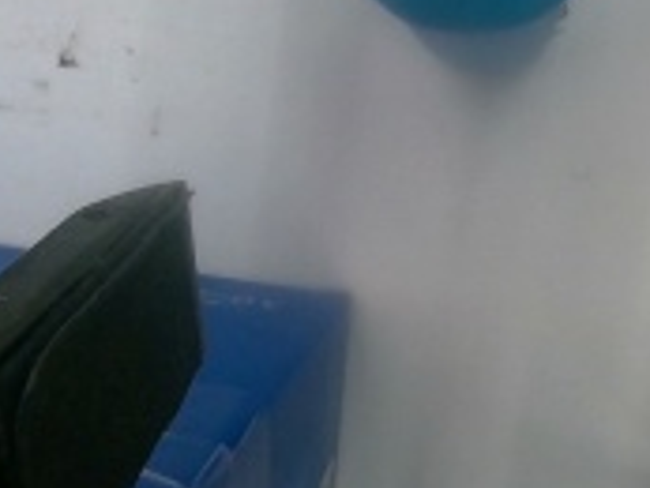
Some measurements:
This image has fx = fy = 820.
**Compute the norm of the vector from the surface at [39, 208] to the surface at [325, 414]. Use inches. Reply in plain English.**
Measured point to point, the surface at [39, 208] and the surface at [325, 414] are 5 inches apart.

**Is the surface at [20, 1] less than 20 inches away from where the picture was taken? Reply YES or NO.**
YES

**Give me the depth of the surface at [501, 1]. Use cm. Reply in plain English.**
The surface at [501, 1] has a depth from the camera of 13 centimeters.

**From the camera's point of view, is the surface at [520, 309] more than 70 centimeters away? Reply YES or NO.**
NO

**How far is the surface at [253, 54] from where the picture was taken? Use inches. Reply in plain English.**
Relative to the camera, the surface at [253, 54] sits at a depth of 12 inches.

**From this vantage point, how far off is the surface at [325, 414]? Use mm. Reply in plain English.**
The depth of the surface at [325, 414] is 289 millimeters.

